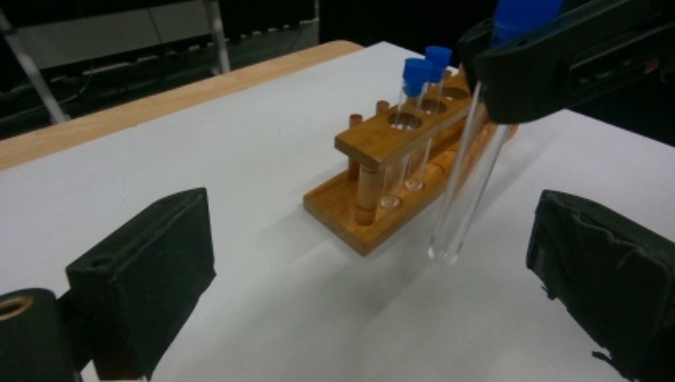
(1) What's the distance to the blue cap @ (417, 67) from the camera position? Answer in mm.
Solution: Approximately 201 mm
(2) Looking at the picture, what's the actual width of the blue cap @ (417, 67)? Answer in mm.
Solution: Approximately 15 mm
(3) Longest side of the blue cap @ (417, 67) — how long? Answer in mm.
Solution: Approximately 22 mm
